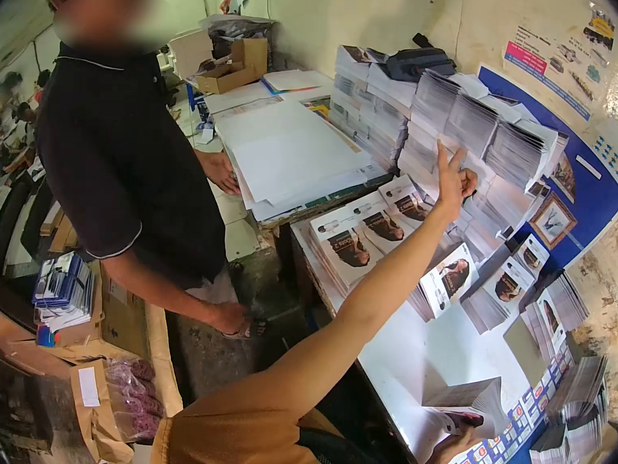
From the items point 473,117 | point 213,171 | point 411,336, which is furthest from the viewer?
point 213,171

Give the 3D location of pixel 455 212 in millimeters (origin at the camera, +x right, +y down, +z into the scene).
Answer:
(262, -34, 388)

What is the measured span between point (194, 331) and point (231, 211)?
0.753 m

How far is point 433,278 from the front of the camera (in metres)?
0.464

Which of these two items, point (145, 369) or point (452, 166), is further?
point (145, 369)

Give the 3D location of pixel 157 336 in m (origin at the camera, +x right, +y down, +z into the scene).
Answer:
(-0.786, 0.551, 1.029)

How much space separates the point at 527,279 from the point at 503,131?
37.3cm

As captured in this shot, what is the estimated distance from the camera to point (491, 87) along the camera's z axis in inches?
18.92

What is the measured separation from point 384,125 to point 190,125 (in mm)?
2807

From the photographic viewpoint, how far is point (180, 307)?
416 mm

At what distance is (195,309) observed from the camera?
0.452m

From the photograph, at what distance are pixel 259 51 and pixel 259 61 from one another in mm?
68

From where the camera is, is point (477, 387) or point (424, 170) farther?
point (424, 170)

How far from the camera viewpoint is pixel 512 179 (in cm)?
34.6

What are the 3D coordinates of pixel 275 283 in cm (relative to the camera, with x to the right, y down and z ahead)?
(-17.9, 27.5, 129.3)

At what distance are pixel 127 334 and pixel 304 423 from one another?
37.23 inches

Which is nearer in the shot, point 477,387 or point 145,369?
point 477,387

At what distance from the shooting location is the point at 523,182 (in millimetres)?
326

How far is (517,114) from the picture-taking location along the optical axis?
1.221 feet

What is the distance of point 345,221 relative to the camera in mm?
552

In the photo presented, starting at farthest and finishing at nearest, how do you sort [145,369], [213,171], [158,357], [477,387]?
[158,357] > [145,369] > [213,171] > [477,387]

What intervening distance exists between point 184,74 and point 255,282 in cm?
165.9

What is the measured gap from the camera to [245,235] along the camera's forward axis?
1.470m
